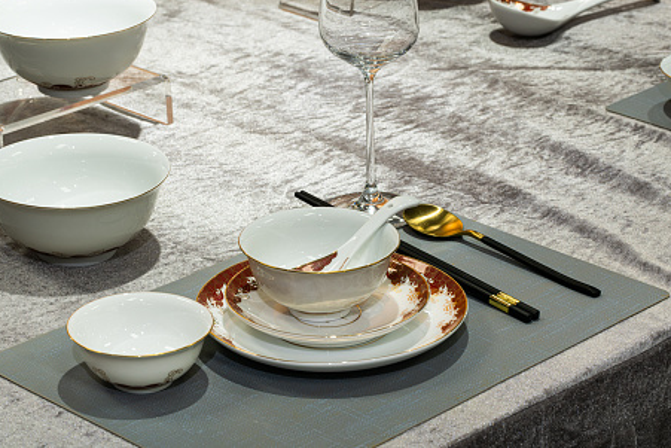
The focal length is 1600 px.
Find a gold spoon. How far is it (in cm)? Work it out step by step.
Location: (456, 228)
Endpoints: (405, 210), (600, 293)
Apparent size = √((600 - 405)² + (293 - 210)²) = 212 px
Actual size ≈ 16.9 cm
Depth = focal length · actual size / apparent size = 1600 · 16.9 / 212 = 127.5 cm
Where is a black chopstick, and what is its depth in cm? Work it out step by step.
Location: (456, 274)
Endpoints: (295, 194), (539, 316)
Apparent size = √((539 - 295)² + (316 - 194)²) = 273 px
Actual size ≈ 19.8 cm
Depth = focal length · actual size / apparent size = 1600 · 19.8 / 273 = 116.0 cm
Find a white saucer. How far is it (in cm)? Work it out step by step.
Location: (339, 359)
Endpoints: (212, 335), (464, 317)
Apparent size = √((464 - 212)² + (335 - 317)²) = 253 px
Actual size ≈ 17.3 cm
Depth = focal length · actual size / apparent size = 1600 · 17.3 / 253 = 109.4 cm
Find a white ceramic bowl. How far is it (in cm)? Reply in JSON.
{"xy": [73, 192], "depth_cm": 131.2}
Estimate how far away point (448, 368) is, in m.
1.097
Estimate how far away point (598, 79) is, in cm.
167.7
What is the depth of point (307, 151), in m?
1.501
